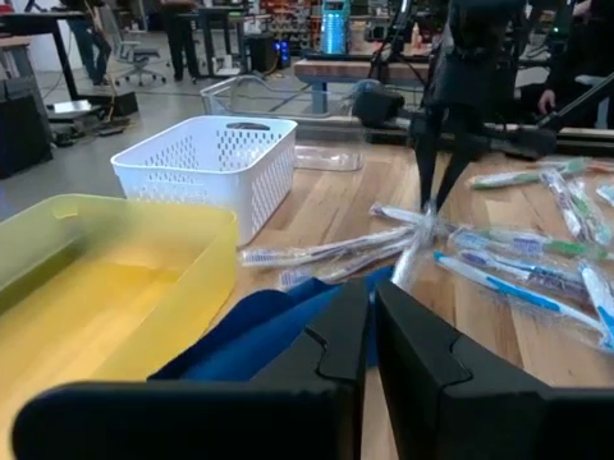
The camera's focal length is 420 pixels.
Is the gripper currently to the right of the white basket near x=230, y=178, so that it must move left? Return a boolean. true
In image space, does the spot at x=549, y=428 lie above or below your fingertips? below
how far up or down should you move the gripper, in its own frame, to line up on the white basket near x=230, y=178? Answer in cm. 2.9 down
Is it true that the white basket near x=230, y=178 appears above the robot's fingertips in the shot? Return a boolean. true
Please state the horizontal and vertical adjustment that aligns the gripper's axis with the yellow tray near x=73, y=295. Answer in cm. 24.1 left, then 11.9 down
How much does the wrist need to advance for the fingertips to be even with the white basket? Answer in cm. 29.1
